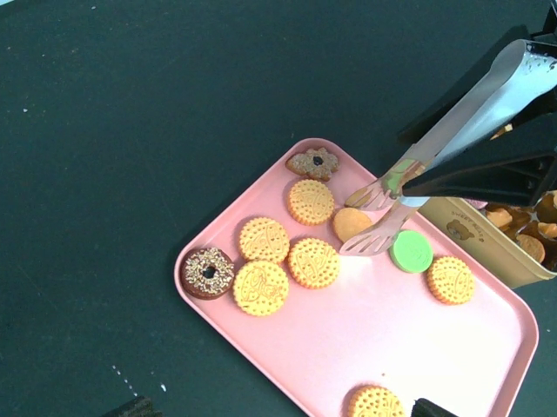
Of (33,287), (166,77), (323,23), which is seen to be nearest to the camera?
(33,287)

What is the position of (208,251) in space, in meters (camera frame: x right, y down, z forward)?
(-0.059, 0.037, 0.322)

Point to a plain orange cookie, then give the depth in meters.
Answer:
[350,224], 0.364 meters

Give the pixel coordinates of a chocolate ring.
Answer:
(208, 272)

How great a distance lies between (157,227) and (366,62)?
0.332 m

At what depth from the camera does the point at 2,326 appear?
0.939ft

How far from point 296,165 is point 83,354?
0.809ft

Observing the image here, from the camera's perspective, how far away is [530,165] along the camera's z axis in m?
0.196

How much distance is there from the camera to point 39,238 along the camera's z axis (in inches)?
12.49

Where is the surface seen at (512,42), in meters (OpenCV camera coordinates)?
(0.113, -0.081, 0.181)

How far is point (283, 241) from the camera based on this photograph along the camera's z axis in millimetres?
345

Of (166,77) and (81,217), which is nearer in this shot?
(81,217)

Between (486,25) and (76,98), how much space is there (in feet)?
1.894

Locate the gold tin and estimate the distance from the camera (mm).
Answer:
[475,242], 375 mm

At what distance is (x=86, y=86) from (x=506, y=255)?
0.449m

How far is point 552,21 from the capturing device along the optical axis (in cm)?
18.3

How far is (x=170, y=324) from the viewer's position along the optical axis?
31.0 cm

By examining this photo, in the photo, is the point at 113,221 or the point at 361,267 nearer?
the point at 113,221

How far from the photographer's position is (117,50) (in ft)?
1.351

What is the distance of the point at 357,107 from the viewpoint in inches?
17.61

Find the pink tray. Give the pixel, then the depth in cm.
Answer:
[398,339], 34.0 cm
